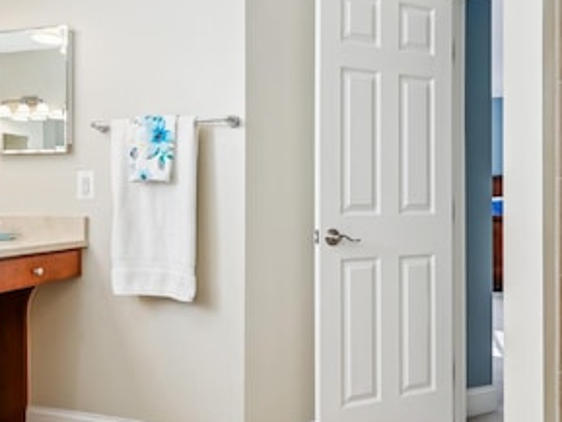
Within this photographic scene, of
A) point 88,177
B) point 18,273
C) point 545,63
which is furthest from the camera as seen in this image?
point 88,177

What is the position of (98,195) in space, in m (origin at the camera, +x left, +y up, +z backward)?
(0.80, 0.07, -2.33)

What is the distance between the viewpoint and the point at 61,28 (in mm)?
2333

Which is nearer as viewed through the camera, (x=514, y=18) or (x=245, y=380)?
(x=514, y=18)

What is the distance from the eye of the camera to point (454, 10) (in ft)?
8.27

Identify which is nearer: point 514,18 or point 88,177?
point 514,18

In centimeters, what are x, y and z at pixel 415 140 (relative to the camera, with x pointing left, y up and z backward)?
(-56, 30, -235)

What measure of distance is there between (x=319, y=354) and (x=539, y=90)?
1252mm

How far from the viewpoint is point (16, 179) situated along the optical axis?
2432mm

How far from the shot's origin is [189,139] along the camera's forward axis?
83.6 inches

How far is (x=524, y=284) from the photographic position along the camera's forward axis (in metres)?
1.47

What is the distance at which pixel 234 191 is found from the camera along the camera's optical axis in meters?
2.16

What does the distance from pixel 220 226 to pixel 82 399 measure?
0.99 meters

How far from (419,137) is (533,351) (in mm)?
1136

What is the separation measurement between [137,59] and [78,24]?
1.11 feet

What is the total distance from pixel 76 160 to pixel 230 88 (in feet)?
2.53

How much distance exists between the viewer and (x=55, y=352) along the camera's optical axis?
7.80 feet

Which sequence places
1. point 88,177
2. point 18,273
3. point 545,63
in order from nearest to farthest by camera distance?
point 545,63 < point 18,273 < point 88,177

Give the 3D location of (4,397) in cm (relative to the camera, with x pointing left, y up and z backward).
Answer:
(126, -85, -244)

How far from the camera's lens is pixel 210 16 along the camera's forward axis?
217 centimetres

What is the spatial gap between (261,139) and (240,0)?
544mm

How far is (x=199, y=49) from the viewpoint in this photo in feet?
7.17

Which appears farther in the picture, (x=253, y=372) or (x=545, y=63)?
(x=253, y=372)
